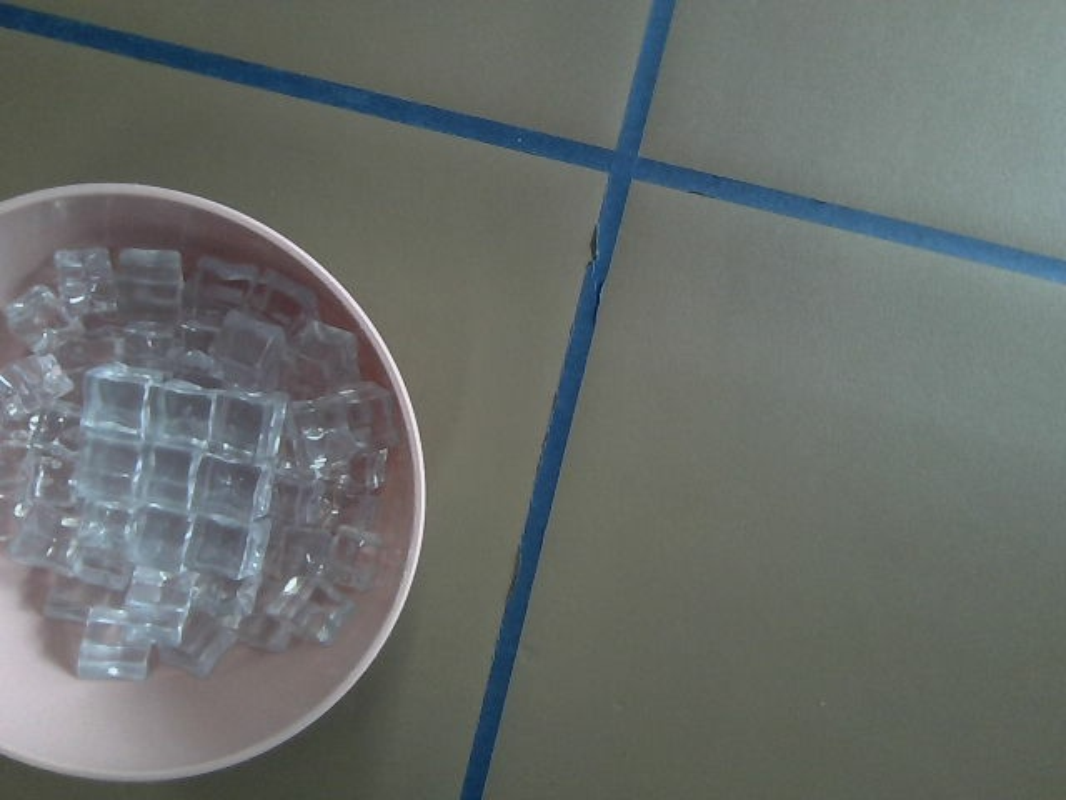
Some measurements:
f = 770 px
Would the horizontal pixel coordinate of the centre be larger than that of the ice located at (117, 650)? yes
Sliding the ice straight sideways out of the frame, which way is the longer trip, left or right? right
